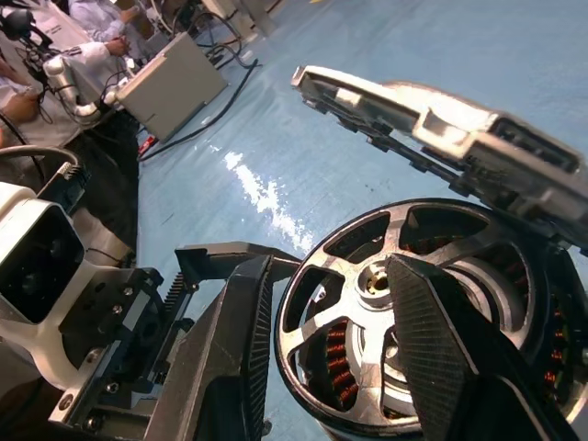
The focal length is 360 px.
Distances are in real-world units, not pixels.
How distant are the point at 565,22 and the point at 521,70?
0.045 meters

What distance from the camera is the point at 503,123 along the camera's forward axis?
0.074 metres

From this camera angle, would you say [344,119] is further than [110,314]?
No

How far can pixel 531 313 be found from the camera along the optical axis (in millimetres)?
93

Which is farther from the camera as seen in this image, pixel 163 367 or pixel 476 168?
pixel 163 367

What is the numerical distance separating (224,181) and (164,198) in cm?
11.5

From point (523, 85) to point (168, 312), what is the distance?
244 millimetres

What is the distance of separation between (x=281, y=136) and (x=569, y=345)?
31.4cm

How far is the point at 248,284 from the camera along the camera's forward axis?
78mm

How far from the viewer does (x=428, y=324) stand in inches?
2.89

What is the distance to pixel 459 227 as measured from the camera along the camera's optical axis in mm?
108

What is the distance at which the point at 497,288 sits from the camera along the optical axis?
0.106 metres

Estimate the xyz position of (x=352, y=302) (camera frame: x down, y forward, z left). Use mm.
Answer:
(26, 119, -20)

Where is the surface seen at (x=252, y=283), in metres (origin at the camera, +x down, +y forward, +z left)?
(0.013, 0.079, 0.008)

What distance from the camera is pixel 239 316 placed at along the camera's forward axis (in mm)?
70

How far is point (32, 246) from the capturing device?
0.449 feet

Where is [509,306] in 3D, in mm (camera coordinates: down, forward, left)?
(24, 101, -62)

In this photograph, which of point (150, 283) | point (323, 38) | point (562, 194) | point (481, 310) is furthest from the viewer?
point (323, 38)

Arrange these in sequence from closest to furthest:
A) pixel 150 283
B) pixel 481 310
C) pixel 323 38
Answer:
pixel 481 310
pixel 150 283
pixel 323 38

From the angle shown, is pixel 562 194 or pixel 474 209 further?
pixel 474 209

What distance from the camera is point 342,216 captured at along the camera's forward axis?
23.6cm

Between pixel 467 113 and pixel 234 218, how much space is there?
0.845ft

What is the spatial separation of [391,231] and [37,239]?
0.131 meters
